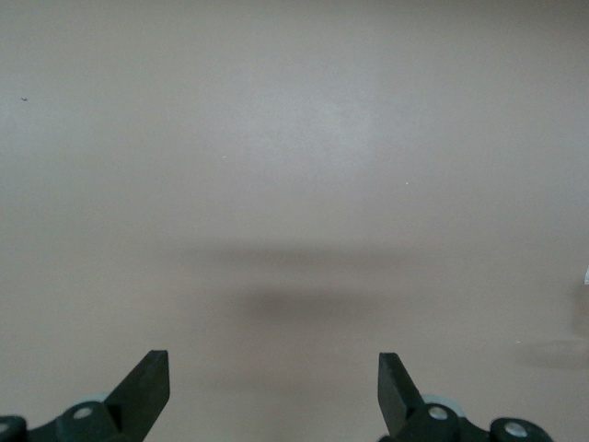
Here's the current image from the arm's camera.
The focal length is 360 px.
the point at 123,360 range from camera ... 0.583 meters
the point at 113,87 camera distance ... 0.524 meters
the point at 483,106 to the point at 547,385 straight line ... 0.448 meters
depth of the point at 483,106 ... 0.510 meters
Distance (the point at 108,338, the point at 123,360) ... 0.045 meters
